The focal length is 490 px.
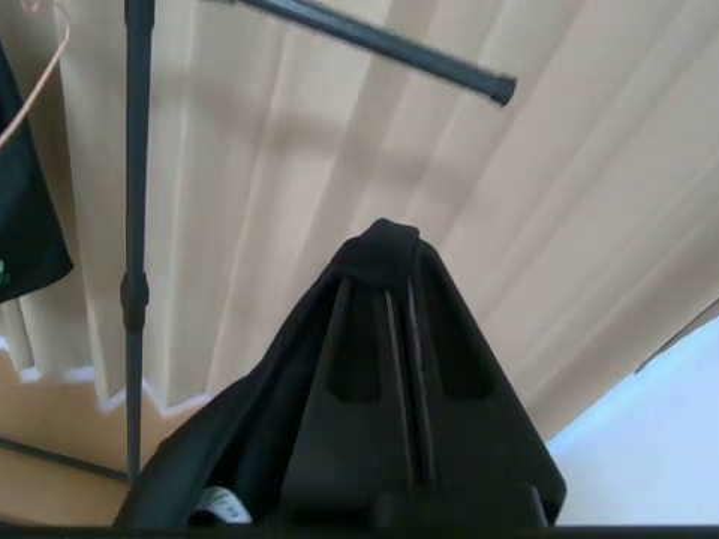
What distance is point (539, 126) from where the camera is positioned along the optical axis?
2.212ft

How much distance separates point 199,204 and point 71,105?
0.247 meters

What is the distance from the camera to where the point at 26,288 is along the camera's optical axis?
0.765m

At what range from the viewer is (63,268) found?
0.797m

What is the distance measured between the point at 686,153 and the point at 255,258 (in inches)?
28.77

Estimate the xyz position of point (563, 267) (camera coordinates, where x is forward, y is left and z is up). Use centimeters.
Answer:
(84.4, -35.7, 0.3)

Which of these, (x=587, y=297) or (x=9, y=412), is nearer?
(x=587, y=297)

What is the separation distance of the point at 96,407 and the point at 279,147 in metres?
0.967

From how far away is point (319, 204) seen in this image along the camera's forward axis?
0.822 meters

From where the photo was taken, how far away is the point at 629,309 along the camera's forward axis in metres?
0.890

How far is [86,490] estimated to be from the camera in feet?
3.755

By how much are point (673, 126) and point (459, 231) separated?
334 mm

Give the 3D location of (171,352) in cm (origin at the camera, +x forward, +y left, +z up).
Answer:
(118.3, 46.1, -20.5)

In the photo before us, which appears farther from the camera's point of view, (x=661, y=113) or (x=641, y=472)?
(x=641, y=472)

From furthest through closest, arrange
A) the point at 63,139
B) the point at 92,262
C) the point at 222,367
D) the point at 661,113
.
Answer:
1. the point at 222,367
2. the point at 92,262
3. the point at 63,139
4. the point at 661,113

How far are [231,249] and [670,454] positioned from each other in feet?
3.056

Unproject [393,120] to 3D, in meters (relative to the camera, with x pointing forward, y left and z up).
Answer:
(0.700, -0.049, 0.214)

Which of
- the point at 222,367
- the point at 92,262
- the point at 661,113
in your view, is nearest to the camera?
the point at 661,113

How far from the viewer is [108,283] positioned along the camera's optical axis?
104.4 cm

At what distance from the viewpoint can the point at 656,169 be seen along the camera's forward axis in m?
0.694

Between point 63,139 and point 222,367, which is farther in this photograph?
point 222,367

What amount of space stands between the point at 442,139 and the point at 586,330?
50.4 centimetres

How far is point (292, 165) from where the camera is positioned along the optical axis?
780 mm
